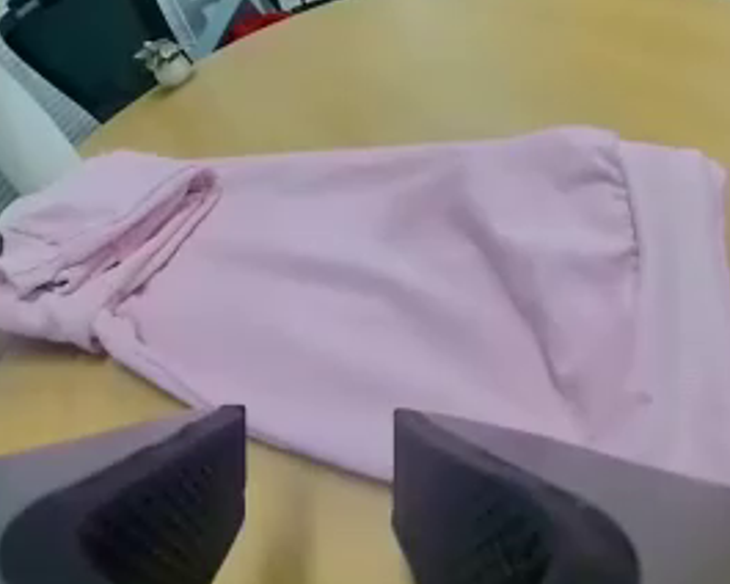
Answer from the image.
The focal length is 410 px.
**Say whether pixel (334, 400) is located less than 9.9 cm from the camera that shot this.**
no

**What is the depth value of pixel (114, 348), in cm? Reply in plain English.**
Roughly 22.7 cm from the viewpoint.

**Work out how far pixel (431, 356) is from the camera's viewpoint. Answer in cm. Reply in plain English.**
Pixel (431, 356) sits about 18.1 cm away.

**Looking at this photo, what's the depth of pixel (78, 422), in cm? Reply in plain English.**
The depth is 22.1 cm.

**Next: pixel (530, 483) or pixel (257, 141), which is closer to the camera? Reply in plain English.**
That's pixel (530, 483).

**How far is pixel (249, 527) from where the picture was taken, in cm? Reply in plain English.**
It's about 16.5 cm away.

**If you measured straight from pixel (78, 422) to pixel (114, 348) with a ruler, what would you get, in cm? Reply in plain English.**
It's about 5.3 cm.

